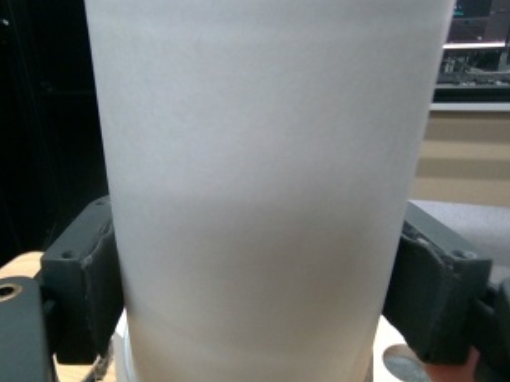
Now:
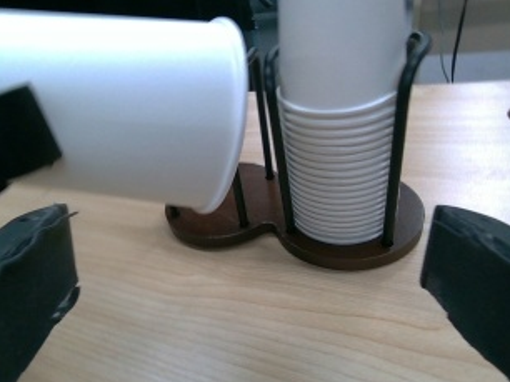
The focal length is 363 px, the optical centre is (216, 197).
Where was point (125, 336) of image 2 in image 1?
out of view
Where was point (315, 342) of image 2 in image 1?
out of view
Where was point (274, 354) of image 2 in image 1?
out of view
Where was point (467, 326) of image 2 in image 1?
on the gripper
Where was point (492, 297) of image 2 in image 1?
on the gripper
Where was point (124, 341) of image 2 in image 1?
out of view
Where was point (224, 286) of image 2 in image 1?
out of view
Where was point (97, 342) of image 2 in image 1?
out of view
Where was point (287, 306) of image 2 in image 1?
out of view
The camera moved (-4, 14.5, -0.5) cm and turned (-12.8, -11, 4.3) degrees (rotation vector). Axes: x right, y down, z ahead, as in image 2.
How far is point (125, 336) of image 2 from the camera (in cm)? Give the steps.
Same point in image 1: out of view, so can't triangulate
Depth by eye ≈ 23.8 cm
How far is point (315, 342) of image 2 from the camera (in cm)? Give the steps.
Same point in image 1: out of view, so can't triangulate
Depth by eye ≈ 20.5 cm
